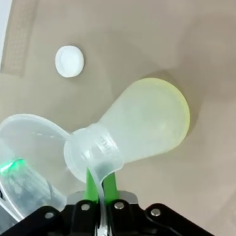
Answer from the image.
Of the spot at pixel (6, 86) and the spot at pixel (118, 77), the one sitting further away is the spot at pixel (6, 86).
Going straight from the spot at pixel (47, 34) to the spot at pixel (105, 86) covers 154 millimetres.
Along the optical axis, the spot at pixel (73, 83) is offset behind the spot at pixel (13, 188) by 202 millimetres.
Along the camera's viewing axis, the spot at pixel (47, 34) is 387 millimetres out.
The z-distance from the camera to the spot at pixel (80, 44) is 359 millimetres.
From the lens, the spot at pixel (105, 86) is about 354 millimetres away.
